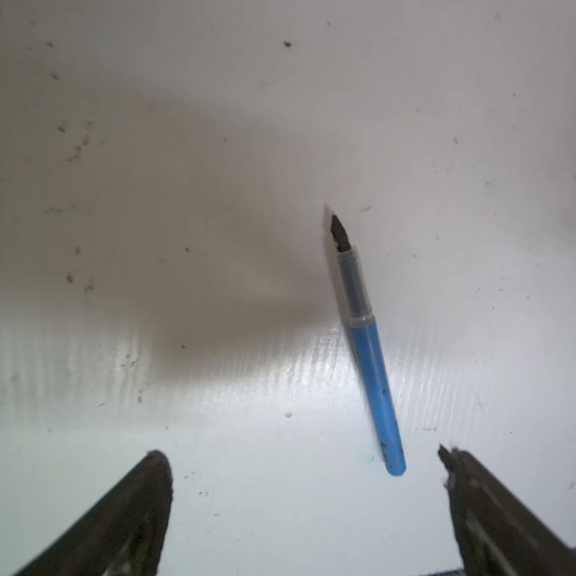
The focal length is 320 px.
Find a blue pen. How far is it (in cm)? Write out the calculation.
Position in the image: (364, 334)
Endpoints: (340, 222), (394, 475)
Size in the image = √((394 − 340)² + (475 − 222)²) = 259 px
Real size ≈ 12.2 cm
Distance = focal length × real size ÷ size in the image = 320 × 12.2 ÷ 259 = 15.1 cm
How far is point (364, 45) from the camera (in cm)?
12.1
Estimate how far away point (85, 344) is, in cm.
11.8
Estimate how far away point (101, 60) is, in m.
0.102
